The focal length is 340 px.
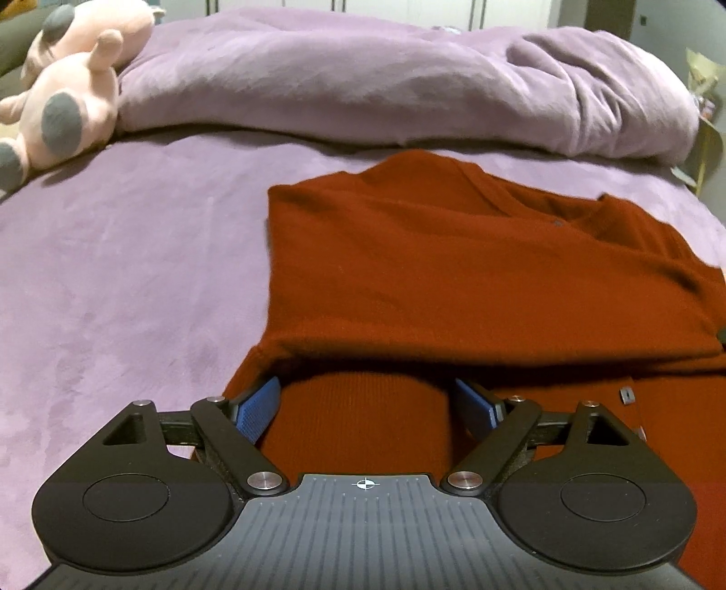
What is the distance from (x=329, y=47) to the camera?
0.281 meters

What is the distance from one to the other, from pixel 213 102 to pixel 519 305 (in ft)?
1.293

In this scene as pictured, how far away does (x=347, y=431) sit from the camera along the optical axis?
5.09 inches

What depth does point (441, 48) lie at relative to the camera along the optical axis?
0.950ft

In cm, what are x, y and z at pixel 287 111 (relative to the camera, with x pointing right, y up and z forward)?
(-8.2, 20.1, 31.8)

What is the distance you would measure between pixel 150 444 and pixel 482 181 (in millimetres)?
280

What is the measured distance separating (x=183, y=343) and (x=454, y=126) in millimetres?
339

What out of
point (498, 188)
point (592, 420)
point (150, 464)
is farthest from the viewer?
point (498, 188)

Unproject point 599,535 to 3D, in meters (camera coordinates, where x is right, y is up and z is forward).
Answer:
(0.041, -0.041, 0.037)

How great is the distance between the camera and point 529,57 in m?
0.383

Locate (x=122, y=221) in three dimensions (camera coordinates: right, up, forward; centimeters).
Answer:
(-23.0, 7.4, 25.8)

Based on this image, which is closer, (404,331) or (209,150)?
(404,331)

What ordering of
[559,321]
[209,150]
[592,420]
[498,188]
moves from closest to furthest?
[592,420]
[559,321]
[498,188]
[209,150]

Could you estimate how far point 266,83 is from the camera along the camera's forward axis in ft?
0.985

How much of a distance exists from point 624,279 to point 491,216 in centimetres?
11.9

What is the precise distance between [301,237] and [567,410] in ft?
0.598

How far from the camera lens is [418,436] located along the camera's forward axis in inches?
5.15

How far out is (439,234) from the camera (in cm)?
21.4

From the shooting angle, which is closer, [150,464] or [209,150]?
[150,464]

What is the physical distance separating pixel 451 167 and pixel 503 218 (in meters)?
0.071

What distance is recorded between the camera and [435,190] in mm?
257

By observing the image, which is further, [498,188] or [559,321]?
[498,188]

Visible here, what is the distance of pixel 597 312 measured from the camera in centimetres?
17.0
